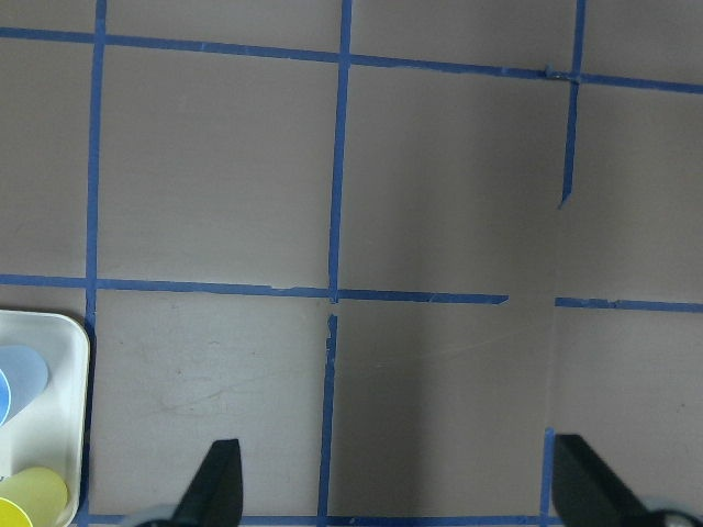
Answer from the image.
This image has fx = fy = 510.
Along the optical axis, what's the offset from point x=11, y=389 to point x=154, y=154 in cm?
8.2 cm.

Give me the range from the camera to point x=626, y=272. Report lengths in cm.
55.3 cm.

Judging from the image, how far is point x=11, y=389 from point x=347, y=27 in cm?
45.4 cm.

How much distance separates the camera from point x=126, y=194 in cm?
50.5 cm.

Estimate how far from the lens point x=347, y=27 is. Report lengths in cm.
51.8 cm.

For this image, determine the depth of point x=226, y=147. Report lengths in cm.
51.2 cm.

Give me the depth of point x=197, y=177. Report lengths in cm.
51.0 cm.

